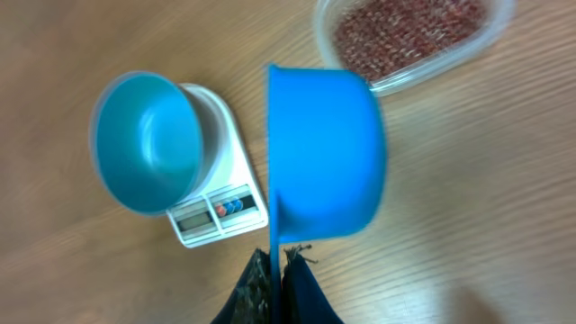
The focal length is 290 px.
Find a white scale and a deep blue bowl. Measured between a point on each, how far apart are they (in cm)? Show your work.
White scale: pixel (220, 211), depth ≈ 40.9 cm
Deep blue bowl: pixel (147, 143), depth ≈ 41.2 cm
Gap across the image ≈ 14.3 cm
Depth gap = 41.2 - 40.9 = 0.3 cm
Distance = √(gap across the image² + depth gap²) = √(14.3² + 0.3²) = 14.3 cm
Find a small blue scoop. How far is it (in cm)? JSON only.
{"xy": [327, 144], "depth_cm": 10.4}
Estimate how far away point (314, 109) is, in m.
0.11
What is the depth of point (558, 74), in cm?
28.3
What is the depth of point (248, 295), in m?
0.06
